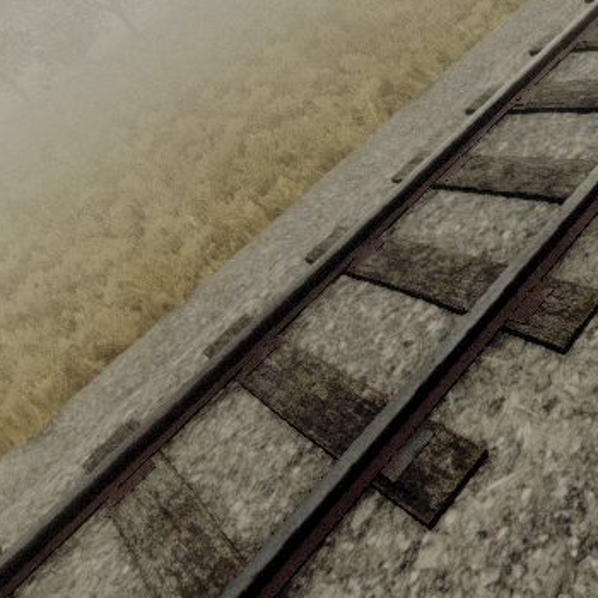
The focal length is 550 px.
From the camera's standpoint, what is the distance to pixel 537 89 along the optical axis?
523 cm

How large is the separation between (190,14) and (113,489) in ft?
98.7

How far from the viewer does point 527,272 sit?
3442 millimetres

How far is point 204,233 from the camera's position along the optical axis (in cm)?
720

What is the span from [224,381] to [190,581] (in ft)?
4.66

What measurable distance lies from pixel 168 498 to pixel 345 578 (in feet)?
4.49

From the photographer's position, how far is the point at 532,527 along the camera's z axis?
254 cm

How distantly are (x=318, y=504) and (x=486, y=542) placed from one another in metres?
0.82

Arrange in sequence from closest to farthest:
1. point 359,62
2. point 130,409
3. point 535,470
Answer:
point 535,470 < point 130,409 < point 359,62

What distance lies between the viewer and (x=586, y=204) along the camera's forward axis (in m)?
3.65

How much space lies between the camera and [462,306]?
11.8ft

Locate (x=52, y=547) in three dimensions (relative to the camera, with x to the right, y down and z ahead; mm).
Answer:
(-1612, 1620, 3724)

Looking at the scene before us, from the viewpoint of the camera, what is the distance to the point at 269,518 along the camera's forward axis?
3.19 meters

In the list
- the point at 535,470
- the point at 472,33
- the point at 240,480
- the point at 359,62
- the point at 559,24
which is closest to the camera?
the point at 535,470

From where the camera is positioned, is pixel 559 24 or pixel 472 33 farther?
pixel 472 33

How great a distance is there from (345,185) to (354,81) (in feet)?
10.8

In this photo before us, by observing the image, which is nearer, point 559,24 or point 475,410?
point 475,410

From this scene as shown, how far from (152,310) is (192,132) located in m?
5.76

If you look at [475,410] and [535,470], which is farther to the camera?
[475,410]

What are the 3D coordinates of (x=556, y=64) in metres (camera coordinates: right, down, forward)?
(2.65, -2.42, 5.43)

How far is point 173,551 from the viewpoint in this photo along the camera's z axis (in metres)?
3.27

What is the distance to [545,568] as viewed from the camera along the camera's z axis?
244 centimetres

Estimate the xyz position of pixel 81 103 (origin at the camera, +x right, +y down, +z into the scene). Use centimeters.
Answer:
(-846, -766, 2128)
